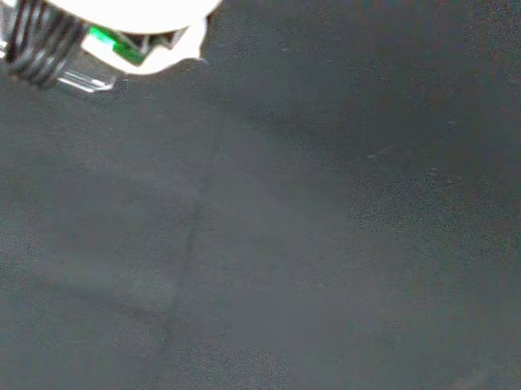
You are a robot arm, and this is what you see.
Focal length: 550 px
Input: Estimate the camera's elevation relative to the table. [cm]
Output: It's 32 cm up.
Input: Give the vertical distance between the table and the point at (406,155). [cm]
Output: Its height is 0 cm.
